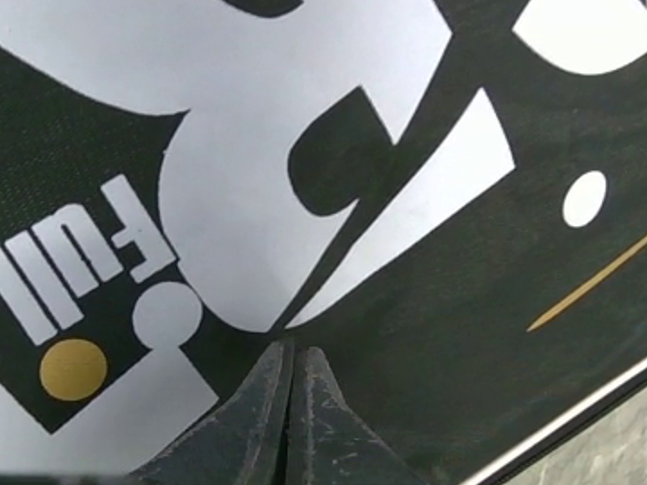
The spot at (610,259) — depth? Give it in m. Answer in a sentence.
The spot at (610,259) has a depth from the camera of 0.204m.
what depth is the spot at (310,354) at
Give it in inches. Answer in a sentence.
From where the picture was taken, the spot at (310,354) is about 5.3in away.
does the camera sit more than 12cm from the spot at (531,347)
Yes
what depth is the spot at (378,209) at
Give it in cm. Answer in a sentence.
From where the picture was taken, the spot at (378,209) is about 16.0cm away.
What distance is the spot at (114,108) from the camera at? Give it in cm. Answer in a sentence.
The z-distance from the camera to the spot at (114,108) is 13.0cm.
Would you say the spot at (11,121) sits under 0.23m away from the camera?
Yes
